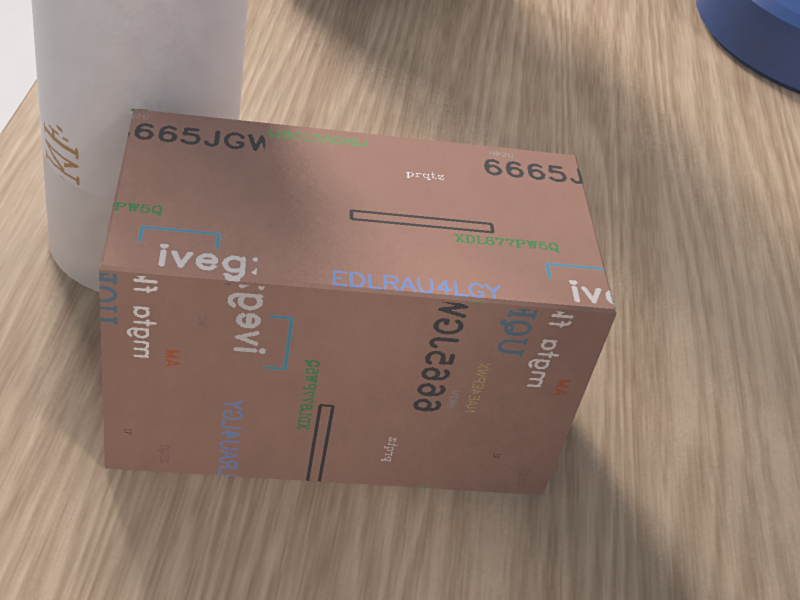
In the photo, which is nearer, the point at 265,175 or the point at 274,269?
the point at 274,269

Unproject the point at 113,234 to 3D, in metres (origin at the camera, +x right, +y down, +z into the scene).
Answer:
(-0.069, -0.016, 0.273)

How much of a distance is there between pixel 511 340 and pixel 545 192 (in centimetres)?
4.8

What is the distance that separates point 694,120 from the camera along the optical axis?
0.497 m

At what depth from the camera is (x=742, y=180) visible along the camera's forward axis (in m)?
0.469

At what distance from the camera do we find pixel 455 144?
0.322 m

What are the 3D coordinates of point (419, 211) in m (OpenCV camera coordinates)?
(0.005, -0.023, 0.298)

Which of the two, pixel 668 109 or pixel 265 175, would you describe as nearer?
pixel 265 175

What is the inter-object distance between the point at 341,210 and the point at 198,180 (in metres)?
0.037

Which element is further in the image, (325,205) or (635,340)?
(635,340)

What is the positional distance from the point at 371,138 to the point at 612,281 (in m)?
0.131

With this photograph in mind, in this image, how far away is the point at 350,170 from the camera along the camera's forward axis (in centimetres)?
30.6

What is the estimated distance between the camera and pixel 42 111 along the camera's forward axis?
1.098 ft

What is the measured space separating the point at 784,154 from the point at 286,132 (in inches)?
10.37

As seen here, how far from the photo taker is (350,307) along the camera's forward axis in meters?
0.277

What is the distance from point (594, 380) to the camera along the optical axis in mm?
372

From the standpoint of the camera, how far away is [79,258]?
1.178 feet
